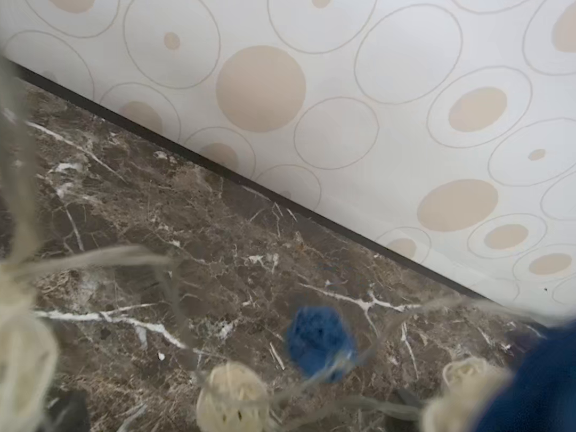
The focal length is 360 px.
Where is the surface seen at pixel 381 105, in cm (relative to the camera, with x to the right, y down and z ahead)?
(10.6, -12.2, 43.8)

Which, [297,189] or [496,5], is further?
[297,189]

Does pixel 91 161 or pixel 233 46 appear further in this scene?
pixel 233 46

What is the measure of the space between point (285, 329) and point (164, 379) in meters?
0.141

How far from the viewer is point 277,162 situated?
1.623ft

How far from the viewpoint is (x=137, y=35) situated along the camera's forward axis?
1.185 feet

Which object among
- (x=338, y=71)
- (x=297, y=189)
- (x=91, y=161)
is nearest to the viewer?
(x=91, y=161)

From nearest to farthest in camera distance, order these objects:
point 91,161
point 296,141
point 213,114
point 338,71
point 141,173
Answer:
point 91,161 → point 141,173 → point 338,71 → point 213,114 → point 296,141

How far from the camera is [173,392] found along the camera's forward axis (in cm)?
28.3

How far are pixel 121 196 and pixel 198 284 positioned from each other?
0.115 metres

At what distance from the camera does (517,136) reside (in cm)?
47.4

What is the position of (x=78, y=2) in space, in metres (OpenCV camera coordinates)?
(-0.214, -0.204, 0.332)

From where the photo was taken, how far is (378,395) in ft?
1.364

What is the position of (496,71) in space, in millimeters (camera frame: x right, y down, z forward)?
(215, -144, 412)

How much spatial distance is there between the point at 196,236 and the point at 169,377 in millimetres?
137

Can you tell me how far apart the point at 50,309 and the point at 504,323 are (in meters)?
0.695

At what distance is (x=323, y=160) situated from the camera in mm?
495

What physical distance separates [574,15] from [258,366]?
16.79 inches

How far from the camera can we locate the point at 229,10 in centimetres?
35.0

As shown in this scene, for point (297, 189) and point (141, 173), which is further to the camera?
point (297, 189)

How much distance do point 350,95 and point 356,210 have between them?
188 mm

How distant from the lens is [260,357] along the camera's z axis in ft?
1.146

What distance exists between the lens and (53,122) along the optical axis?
1.104ft
